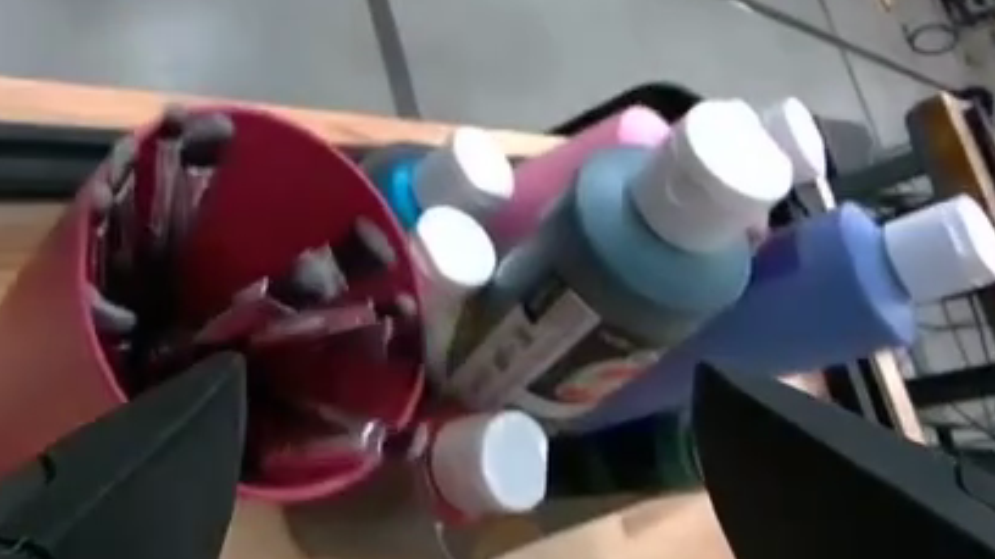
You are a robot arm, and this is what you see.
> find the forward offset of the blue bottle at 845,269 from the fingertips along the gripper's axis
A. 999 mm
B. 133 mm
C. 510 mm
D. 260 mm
B
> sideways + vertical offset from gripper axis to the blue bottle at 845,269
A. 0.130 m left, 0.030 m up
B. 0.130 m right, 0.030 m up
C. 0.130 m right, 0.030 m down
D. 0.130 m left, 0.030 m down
C
